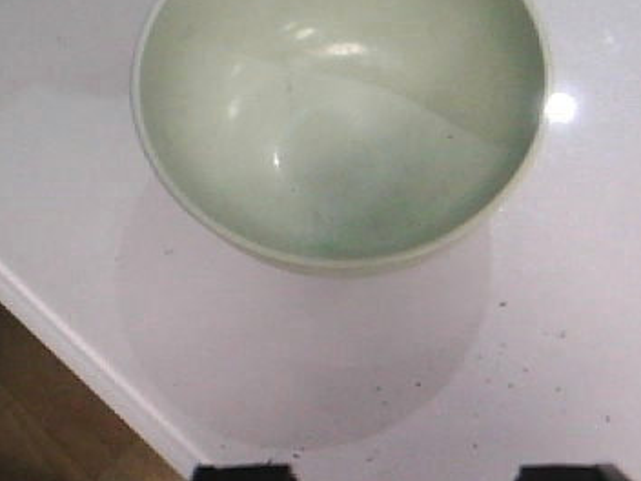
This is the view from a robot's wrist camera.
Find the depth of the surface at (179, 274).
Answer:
0.335 meters
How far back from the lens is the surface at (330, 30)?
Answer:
0.344 meters
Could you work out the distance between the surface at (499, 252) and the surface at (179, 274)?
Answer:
0.119 meters
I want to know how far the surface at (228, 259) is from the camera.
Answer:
0.336 meters
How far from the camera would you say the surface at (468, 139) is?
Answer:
0.324 meters
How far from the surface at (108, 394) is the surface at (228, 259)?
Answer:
0.064 meters
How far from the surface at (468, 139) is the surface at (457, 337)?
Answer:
0.072 meters
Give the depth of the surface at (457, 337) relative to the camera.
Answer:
0.319 meters
